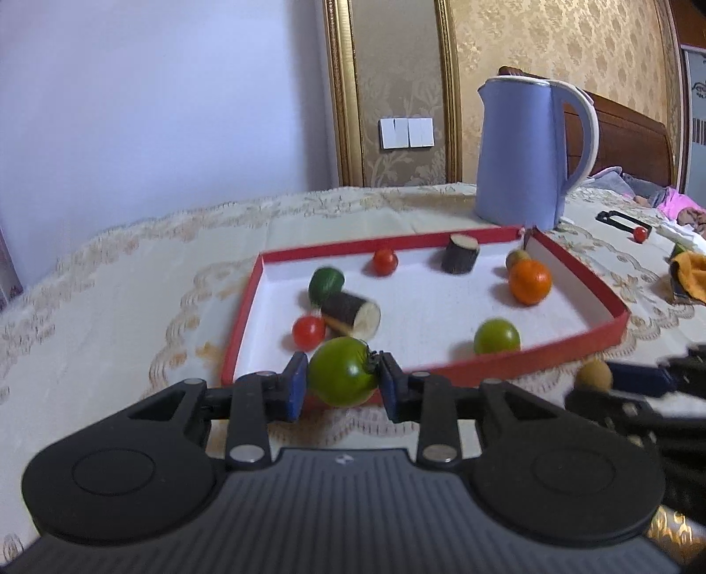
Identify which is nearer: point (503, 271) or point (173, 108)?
point (503, 271)

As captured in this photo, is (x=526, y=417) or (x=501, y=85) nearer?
(x=526, y=417)

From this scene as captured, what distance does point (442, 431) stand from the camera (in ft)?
0.22

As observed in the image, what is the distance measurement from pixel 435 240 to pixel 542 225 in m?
0.22

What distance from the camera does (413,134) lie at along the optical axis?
91.0 centimetres

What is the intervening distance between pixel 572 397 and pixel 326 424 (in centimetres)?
14.8

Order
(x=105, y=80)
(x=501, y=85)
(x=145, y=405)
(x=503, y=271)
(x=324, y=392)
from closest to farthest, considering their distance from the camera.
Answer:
(x=145, y=405) < (x=324, y=392) < (x=503, y=271) < (x=501, y=85) < (x=105, y=80)

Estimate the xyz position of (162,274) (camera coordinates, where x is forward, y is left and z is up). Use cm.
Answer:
(40.2, 24.8, 0.6)

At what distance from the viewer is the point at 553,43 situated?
36.06 inches

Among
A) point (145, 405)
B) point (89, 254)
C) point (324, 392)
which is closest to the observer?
point (145, 405)

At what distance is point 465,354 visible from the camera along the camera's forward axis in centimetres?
23.5

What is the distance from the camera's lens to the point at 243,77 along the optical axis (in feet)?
2.60

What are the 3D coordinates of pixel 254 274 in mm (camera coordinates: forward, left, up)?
(312, 87, 4)

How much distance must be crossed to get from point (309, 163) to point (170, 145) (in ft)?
1.42

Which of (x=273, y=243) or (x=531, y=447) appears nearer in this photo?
(x=531, y=447)

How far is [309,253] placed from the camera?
351 millimetres

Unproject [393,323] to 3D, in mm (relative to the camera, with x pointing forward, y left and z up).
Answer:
(275, -41, -37)

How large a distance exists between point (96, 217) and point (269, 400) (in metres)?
1.07

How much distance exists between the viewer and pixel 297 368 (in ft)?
0.38

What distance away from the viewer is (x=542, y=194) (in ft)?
1.36

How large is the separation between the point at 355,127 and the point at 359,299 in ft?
2.45

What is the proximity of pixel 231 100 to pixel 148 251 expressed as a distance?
1.885 feet

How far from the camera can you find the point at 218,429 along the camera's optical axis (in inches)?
7.01
